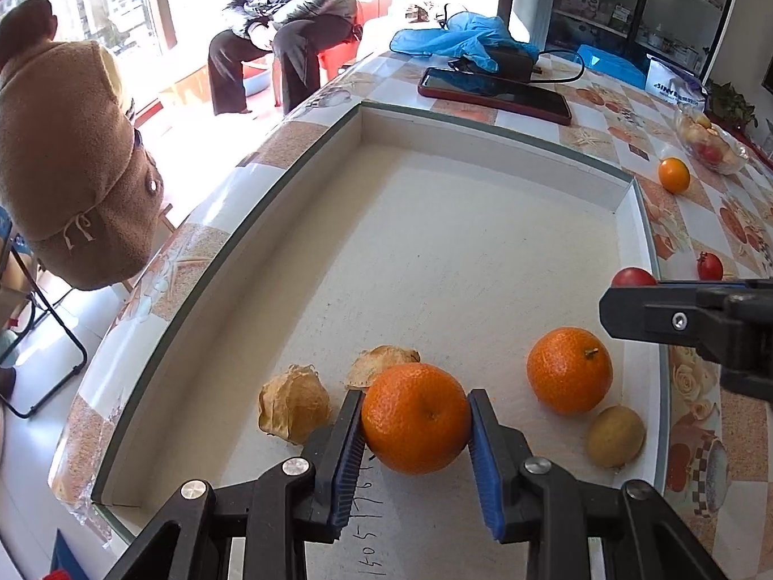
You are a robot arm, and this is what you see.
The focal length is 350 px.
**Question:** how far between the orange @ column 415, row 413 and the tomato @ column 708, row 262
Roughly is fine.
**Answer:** ~9 in

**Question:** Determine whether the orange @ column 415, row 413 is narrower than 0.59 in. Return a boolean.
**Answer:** false

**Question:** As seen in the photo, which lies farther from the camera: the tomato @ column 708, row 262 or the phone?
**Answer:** the phone

